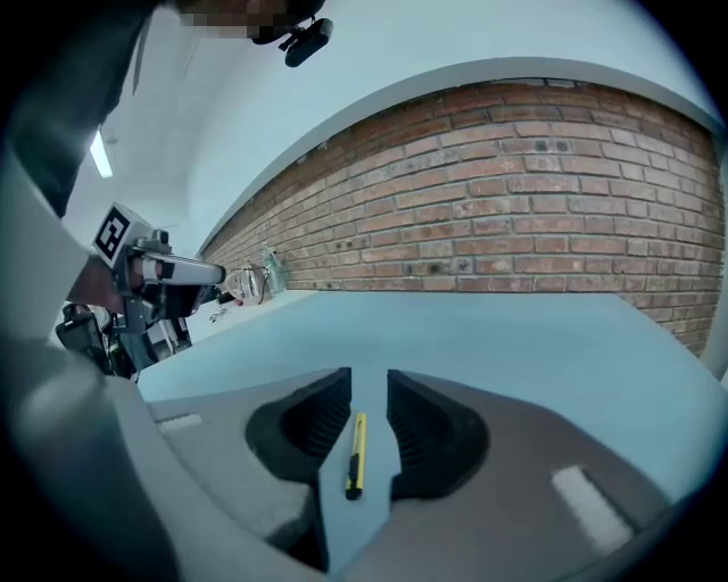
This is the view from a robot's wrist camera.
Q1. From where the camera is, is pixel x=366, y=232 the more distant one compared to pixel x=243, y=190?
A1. No

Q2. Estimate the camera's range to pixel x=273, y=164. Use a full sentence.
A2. The z-distance from the camera to pixel x=273, y=164 is 62.0 cm.

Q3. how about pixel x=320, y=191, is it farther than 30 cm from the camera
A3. Yes

